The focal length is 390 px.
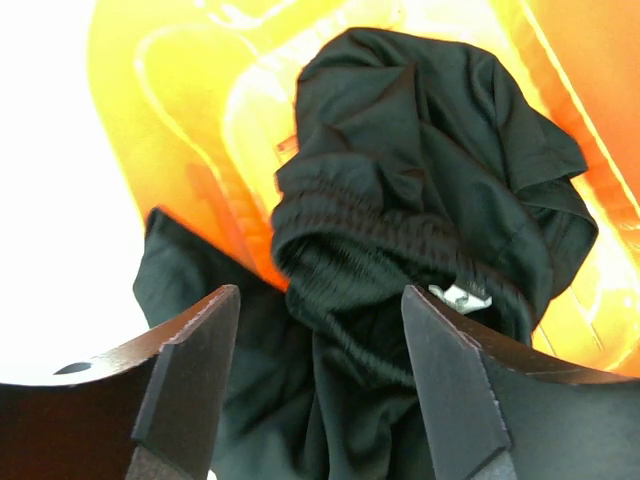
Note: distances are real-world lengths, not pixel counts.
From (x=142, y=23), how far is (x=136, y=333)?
299mm

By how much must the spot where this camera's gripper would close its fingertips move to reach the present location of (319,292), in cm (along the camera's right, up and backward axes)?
(-0.1, -0.7, -7.0)

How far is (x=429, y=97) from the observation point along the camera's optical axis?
0.289 meters

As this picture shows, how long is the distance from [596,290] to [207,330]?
29.0 centimetres

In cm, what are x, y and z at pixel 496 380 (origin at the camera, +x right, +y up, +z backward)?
(3.2, -2.5, -7.2)

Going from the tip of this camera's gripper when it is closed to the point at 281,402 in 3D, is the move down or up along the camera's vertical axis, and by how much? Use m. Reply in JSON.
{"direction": "down", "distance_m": 0.069}

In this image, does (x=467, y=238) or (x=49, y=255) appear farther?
(x=49, y=255)

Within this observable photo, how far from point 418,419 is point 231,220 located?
0.635ft

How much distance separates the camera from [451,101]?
29.1 centimetres

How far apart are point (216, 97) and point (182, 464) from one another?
1.010 ft

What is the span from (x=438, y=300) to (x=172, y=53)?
0.261 m

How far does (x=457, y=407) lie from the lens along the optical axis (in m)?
0.093

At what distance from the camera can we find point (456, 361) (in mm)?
94

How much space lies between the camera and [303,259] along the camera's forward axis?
0.691 ft

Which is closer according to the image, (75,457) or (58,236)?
(75,457)

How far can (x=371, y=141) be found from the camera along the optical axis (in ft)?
0.836

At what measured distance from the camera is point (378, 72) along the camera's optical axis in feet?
0.934

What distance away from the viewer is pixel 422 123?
26.9 centimetres

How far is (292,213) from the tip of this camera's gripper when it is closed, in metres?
0.059

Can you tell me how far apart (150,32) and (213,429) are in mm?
253

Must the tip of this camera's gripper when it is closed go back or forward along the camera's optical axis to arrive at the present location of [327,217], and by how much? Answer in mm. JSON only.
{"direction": "forward", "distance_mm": 33}

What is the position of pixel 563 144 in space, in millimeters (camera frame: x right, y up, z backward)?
(165, 69, -268)

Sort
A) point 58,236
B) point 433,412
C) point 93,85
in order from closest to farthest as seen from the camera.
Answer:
point 433,412, point 93,85, point 58,236

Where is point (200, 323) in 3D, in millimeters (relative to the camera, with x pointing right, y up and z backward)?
(-34, -22, -107)

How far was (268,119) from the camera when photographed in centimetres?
34.9

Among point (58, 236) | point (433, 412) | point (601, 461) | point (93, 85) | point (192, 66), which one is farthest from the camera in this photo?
point (58, 236)
